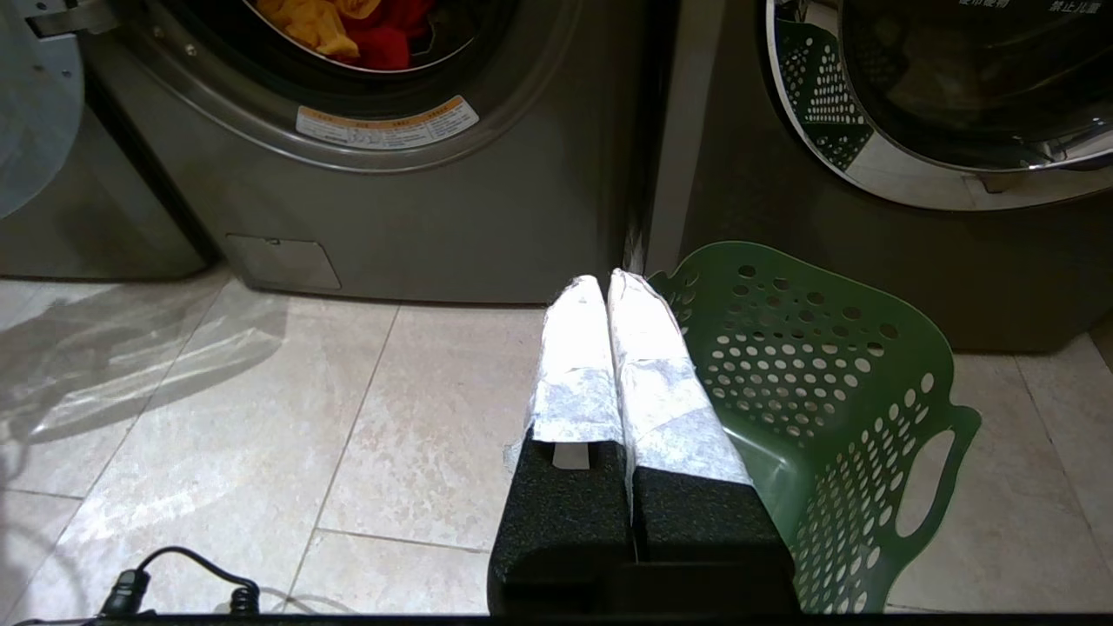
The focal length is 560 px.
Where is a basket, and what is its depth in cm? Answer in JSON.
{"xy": [825, 375], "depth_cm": 67.4}
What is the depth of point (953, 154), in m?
0.604
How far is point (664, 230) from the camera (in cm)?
79.2
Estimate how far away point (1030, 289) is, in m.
0.757
